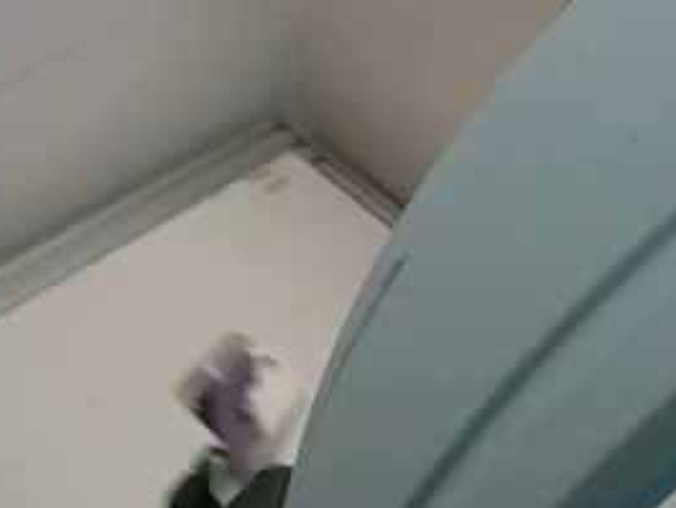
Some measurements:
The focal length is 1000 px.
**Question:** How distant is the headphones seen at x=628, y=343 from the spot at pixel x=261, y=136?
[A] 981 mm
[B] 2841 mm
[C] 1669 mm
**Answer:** A

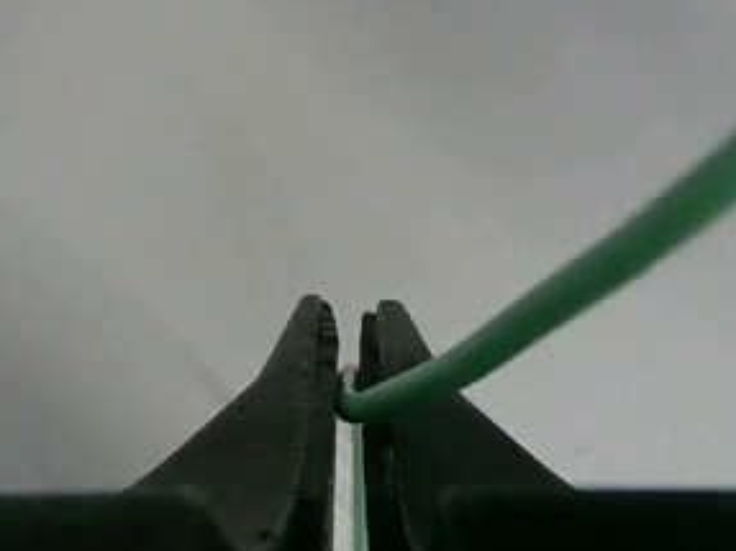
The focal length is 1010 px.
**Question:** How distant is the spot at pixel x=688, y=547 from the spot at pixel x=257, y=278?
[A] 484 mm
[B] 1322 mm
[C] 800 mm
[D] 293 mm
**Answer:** D

